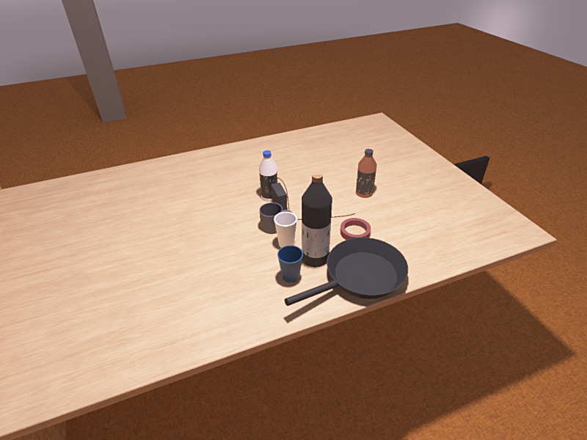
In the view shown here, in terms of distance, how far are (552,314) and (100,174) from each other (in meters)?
2.227

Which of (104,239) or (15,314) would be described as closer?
(15,314)

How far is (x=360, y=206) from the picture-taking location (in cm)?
150.2

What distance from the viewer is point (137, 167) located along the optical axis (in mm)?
1742

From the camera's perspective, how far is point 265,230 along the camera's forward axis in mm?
1385

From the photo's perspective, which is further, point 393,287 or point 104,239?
point 104,239

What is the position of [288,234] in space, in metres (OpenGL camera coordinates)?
(-0.015, -0.045, -1.282)

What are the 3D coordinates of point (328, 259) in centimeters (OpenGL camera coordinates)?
(10.5, -11.9, -122.7)

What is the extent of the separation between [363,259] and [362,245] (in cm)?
4.7

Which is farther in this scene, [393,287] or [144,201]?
[144,201]

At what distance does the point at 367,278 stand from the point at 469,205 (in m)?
0.556

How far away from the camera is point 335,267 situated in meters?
1.255

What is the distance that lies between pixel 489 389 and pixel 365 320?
0.599 metres

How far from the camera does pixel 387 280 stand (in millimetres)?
1210

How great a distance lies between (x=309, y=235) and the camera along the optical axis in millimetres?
1188

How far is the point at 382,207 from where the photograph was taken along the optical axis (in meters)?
1.496

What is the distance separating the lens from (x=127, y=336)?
107.8cm
